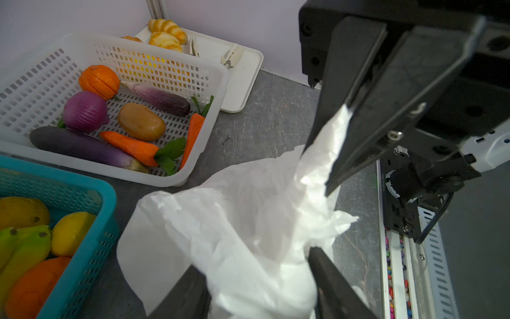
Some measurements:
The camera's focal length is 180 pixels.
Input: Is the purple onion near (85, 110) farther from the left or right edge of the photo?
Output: right
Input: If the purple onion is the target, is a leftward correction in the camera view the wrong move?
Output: no
